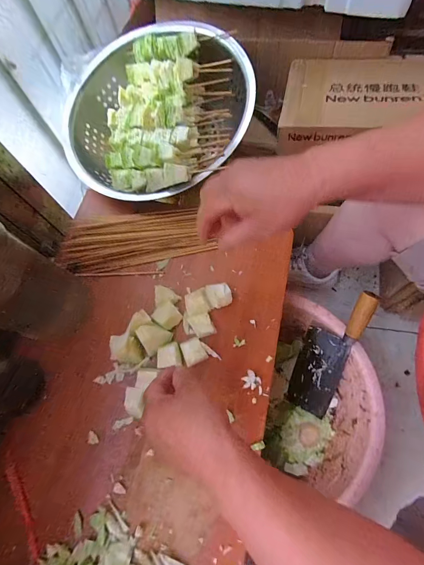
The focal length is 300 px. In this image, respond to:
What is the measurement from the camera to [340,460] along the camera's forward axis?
1.791ft

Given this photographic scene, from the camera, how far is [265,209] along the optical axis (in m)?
0.27

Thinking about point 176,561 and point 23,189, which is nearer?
point 176,561

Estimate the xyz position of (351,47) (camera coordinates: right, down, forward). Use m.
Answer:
(0.268, -0.452, 0.542)

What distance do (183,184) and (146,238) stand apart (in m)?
0.11

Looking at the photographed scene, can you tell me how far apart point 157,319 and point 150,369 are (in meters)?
0.07

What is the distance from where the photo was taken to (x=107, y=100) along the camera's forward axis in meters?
0.61

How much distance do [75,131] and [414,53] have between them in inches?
47.08

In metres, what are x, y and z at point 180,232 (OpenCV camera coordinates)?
(-0.053, -0.088, 0.518)

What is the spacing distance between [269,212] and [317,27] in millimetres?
497

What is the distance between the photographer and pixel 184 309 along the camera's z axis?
48.5 cm

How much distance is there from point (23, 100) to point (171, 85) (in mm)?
250

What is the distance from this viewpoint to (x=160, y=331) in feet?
1.49

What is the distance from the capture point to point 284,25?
52.7 centimetres

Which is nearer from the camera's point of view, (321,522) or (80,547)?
(321,522)

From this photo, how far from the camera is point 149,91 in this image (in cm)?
55.1

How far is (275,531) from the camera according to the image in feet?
0.71

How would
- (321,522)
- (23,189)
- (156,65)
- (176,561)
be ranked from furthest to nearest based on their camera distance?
(156,65), (23,189), (176,561), (321,522)

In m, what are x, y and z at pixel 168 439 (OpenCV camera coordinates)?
(-0.037, 0.138, 0.278)

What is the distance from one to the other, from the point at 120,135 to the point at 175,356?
0.38m

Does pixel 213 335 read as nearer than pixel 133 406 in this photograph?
No

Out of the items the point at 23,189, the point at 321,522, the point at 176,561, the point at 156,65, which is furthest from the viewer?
the point at 156,65

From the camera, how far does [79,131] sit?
0.57 m
